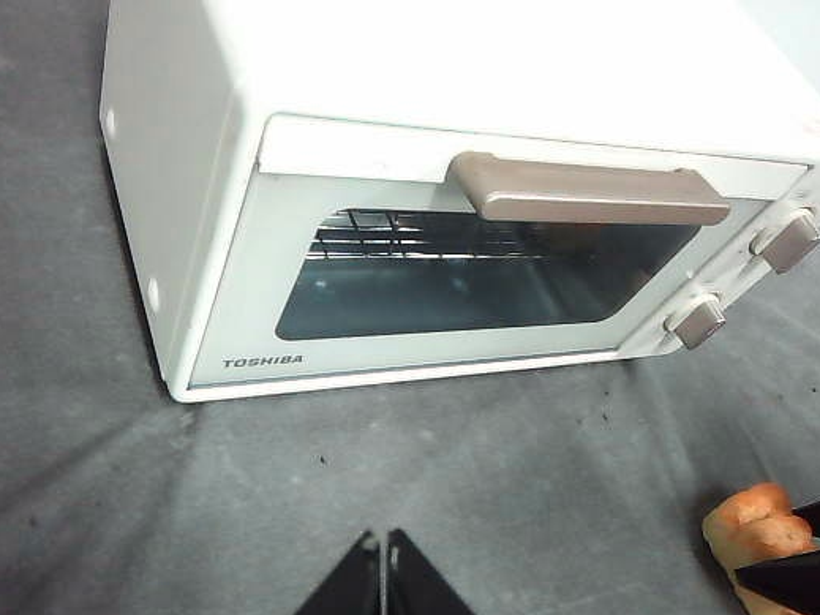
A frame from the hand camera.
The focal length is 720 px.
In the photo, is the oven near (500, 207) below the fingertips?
No
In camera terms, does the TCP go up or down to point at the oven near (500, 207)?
Up
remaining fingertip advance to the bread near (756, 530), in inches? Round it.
11 inches
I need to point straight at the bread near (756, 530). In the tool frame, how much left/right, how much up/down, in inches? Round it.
Right: 9 inches, then down: 7 inches
